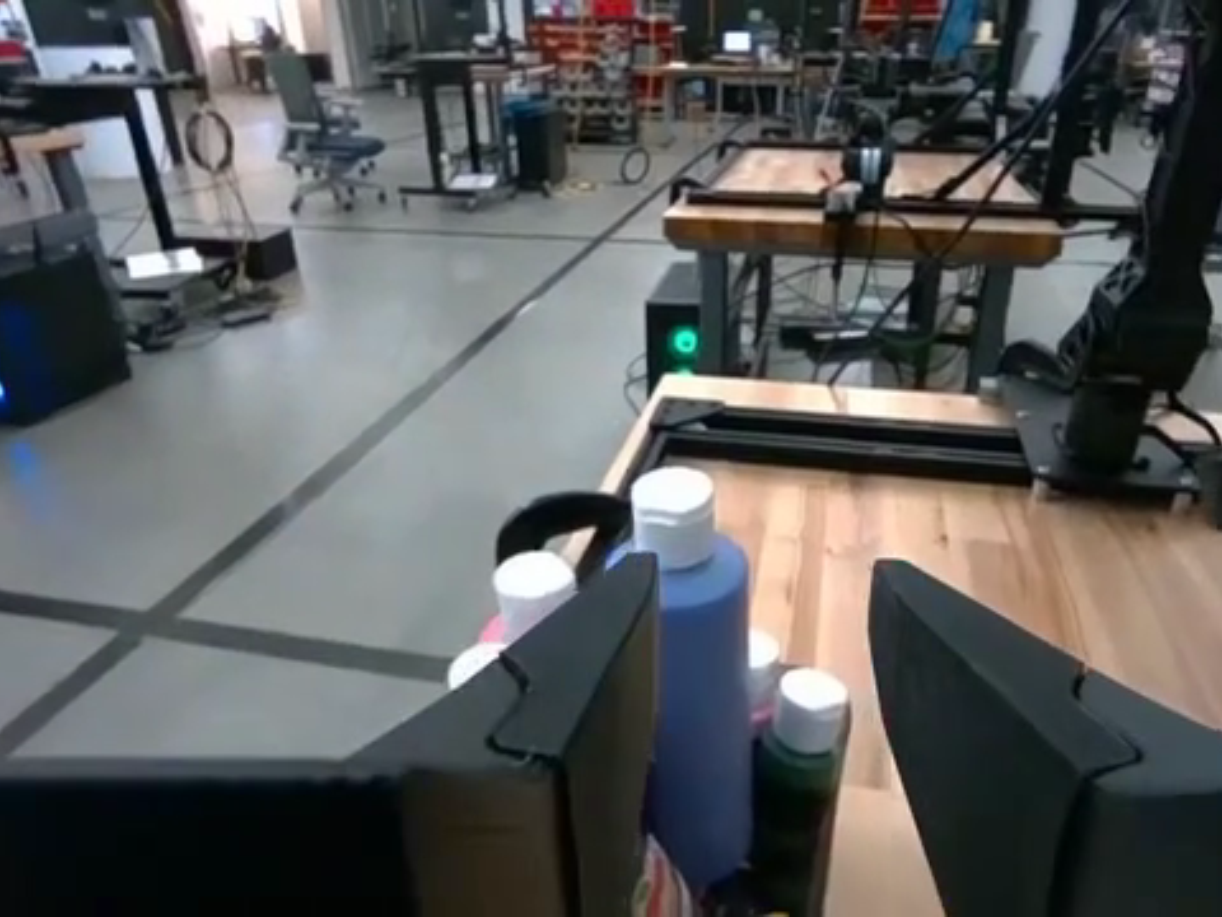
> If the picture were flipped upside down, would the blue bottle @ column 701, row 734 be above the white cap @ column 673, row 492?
Yes
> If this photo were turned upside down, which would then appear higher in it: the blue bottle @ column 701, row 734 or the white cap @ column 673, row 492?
The blue bottle
